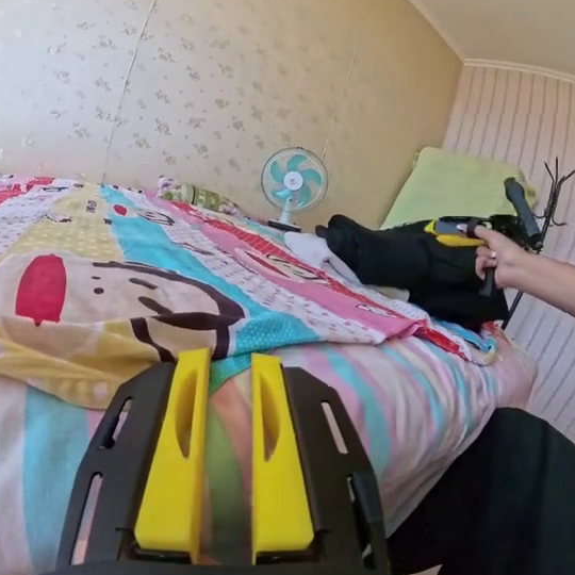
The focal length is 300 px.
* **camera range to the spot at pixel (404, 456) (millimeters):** 227
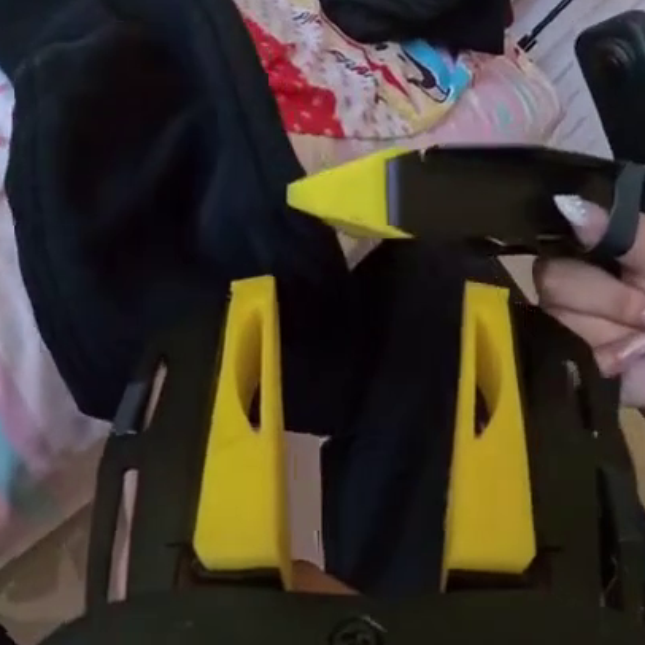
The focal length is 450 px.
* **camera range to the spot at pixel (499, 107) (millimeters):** 705
